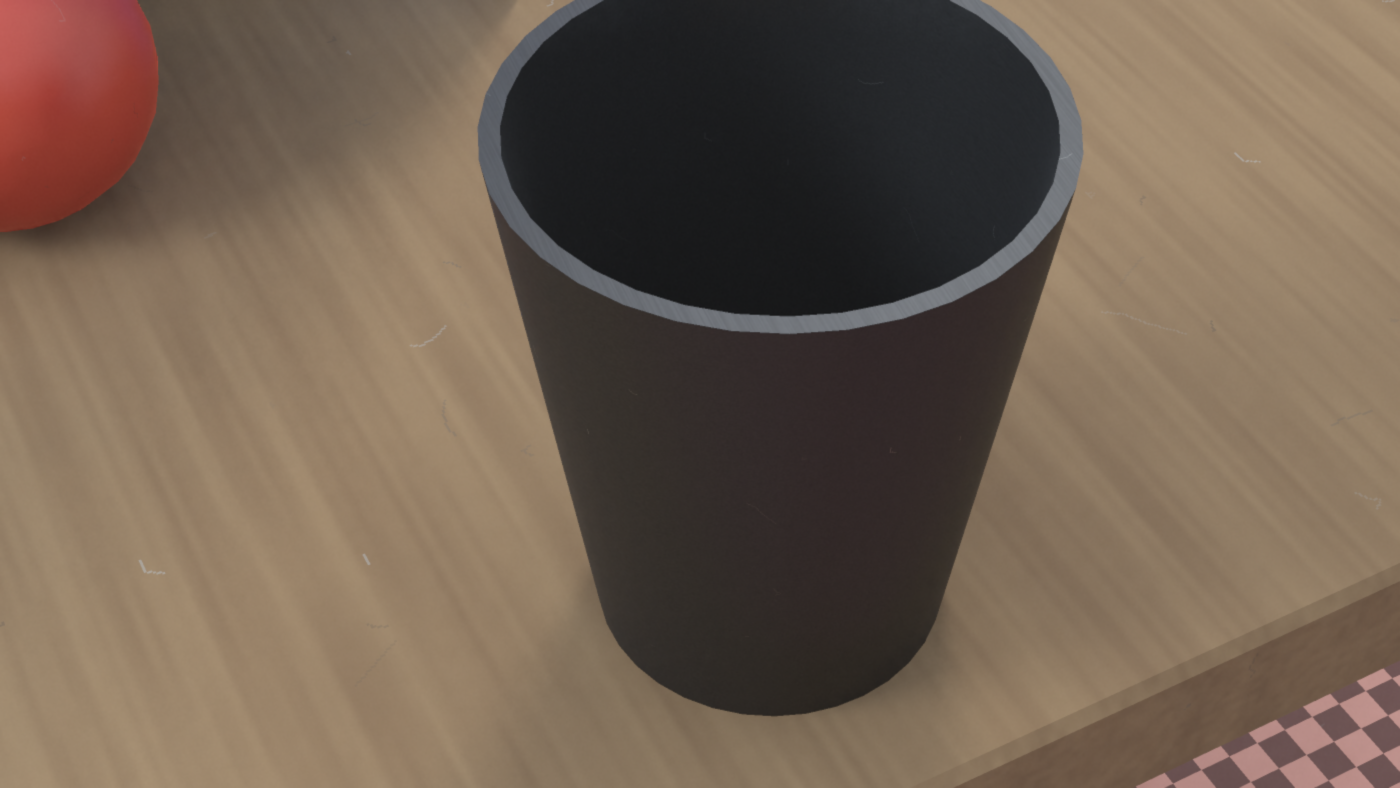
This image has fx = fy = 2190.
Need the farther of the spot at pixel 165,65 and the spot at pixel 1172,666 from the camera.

The spot at pixel 165,65

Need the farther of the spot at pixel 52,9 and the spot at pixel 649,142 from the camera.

The spot at pixel 52,9

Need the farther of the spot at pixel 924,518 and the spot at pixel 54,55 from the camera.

The spot at pixel 54,55

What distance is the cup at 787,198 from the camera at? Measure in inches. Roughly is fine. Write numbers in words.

Fourteen inches

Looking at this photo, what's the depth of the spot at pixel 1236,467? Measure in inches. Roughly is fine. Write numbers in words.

Fifteen inches

